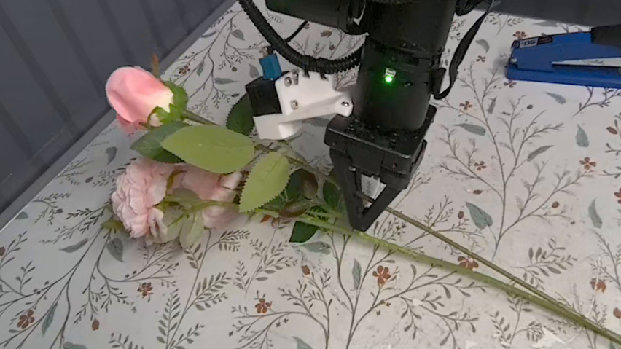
Prompt: If the pink flower near column 138, row 93 stays put and the blue stapler is nudged sideways toward it, is the blue stapler nudged right or left?
Response: left

Prompt: Suppose the blue stapler is dragged straight away from the pink flower near column 138, row 93. Which way does it move in the camera's view, right or left?
Response: right

